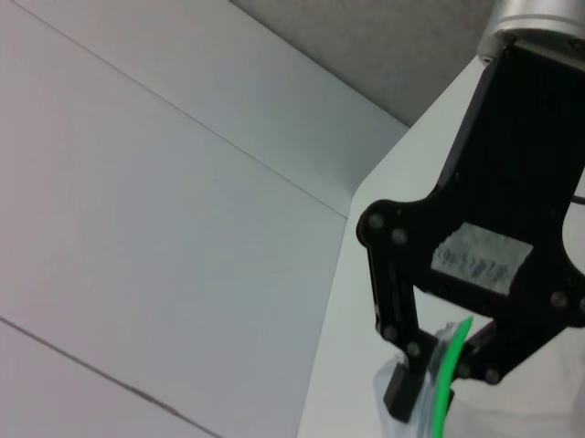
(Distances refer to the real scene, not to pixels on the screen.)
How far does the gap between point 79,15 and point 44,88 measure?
151mm

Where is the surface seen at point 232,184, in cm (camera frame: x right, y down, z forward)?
(-7.4, -5.1, 76.5)

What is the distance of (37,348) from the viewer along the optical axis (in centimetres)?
52.5

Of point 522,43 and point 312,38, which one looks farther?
point 312,38

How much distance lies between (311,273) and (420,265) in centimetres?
60.4

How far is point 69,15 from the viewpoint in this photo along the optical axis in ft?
2.483

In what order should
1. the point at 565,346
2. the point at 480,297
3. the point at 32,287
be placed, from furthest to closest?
the point at 32,287 → the point at 565,346 → the point at 480,297

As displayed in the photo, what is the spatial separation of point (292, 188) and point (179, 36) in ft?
0.964

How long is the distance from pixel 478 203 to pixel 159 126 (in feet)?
2.109

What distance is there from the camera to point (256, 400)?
0.616m

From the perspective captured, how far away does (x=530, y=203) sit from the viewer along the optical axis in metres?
0.160

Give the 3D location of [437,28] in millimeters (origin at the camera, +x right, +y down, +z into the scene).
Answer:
(248, -318, 924)

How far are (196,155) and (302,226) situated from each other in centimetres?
17.9

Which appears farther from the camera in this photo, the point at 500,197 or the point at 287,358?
the point at 287,358

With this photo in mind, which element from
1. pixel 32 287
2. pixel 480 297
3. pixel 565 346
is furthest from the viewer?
pixel 32 287

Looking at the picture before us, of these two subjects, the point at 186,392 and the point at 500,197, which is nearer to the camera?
the point at 500,197

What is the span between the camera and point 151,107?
0.759 m

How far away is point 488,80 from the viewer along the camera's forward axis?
161 millimetres

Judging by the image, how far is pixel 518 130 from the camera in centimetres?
16.0

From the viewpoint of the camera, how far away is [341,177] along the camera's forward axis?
906 millimetres

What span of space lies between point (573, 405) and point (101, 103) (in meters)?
0.627

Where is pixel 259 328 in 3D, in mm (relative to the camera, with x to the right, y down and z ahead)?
(-33, 129, 667)

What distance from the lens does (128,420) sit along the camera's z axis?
53.5cm
